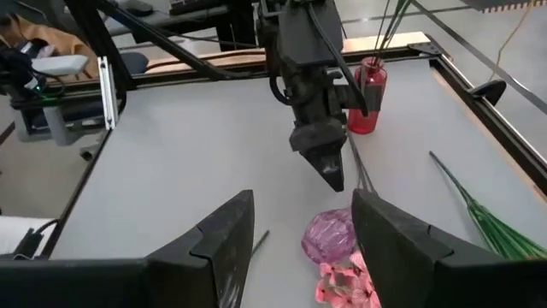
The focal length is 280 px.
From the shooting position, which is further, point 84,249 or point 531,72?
point 531,72

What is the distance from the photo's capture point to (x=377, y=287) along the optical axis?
84 millimetres

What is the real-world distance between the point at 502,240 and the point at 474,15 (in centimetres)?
348.2

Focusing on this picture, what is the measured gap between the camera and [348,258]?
0.333 meters

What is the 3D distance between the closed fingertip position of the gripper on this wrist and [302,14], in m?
0.216

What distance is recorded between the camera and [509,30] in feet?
8.504

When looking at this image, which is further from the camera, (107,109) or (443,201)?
(107,109)

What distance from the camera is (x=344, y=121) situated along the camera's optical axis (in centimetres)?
33.7

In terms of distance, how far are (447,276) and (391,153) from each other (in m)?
0.454

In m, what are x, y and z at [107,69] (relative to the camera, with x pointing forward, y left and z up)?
(0.584, 0.364, 0.184)

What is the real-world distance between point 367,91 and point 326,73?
5.9cm

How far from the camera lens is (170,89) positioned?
0.667 meters

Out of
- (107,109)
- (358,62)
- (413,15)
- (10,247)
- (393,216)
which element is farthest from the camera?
(413,15)

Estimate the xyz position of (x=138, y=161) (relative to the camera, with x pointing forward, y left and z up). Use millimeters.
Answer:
(512, 259, -10)

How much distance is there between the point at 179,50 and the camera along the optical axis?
60.0cm

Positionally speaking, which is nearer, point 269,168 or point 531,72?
point 269,168

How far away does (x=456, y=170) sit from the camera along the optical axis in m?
0.441

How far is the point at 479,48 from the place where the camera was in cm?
242.5

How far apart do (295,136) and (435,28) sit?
3174mm

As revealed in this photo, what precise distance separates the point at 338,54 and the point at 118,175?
1.419ft

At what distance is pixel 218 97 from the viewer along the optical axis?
62.7 cm

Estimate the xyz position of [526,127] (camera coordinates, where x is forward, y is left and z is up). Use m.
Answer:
(1.738, -1.586, 0.184)

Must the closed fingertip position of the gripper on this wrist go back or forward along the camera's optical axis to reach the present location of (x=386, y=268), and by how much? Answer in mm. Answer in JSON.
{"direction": "back", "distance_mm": 31}

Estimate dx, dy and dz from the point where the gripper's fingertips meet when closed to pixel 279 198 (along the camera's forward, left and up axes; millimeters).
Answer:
(324, 8, -47)

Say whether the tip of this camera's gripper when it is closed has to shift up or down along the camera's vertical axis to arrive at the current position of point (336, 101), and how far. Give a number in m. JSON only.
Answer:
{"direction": "up", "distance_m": 0.084}

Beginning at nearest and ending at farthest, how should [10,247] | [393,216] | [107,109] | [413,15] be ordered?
1. [393,216]
2. [10,247]
3. [107,109]
4. [413,15]

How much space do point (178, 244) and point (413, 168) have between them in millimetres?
459
